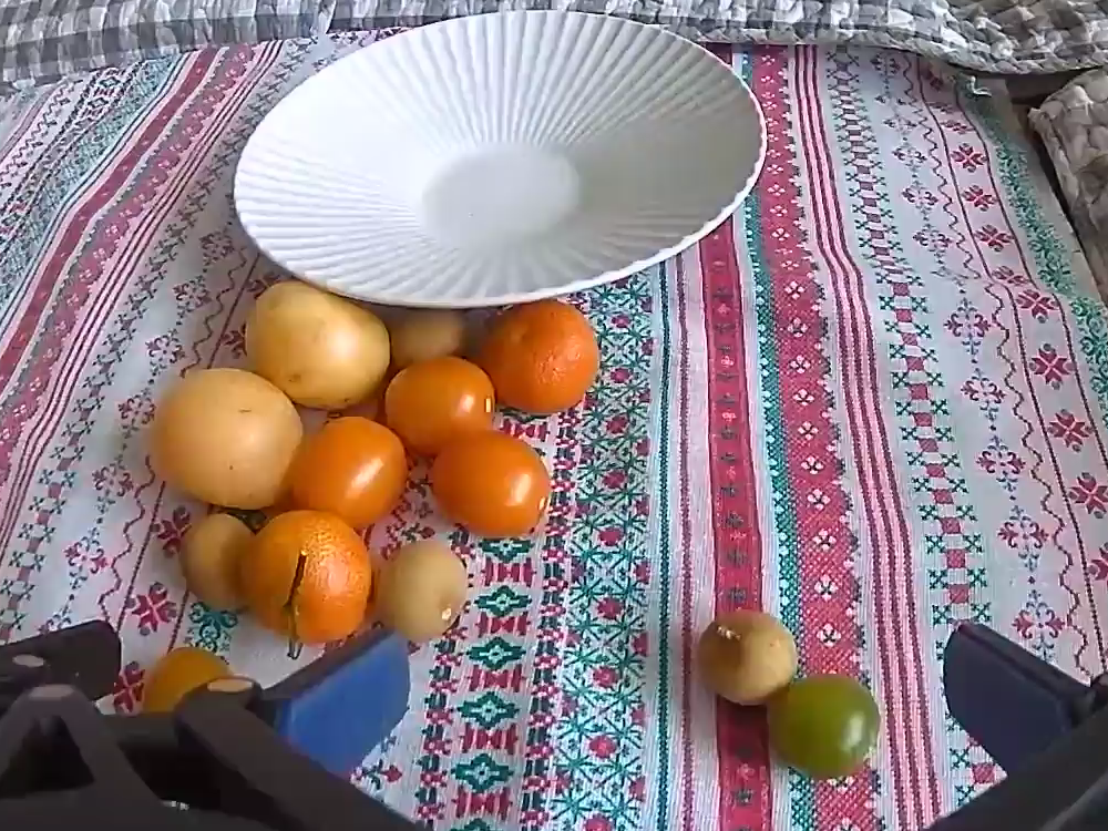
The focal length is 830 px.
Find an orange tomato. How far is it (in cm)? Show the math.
Pixel: (488, 482)
Endpoints: (437, 456), (544, 510)
Size in the image = √((544 - 437)² + (510 - 456)²) = 120 px
Actual size ≈ 3.6 cm
Distance from the camera = focal length · actual size / size in the image = 830 · 3.6 / 120 = 24.9 cm
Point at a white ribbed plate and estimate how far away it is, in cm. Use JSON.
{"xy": [512, 157], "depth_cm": 34.9}
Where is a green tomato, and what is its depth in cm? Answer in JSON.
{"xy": [826, 717], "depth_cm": 19.9}
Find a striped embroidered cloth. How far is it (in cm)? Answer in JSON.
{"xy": [869, 417], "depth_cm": 28.1}
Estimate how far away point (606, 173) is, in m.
0.335
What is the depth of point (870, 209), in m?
0.348
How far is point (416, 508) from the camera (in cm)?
25.2
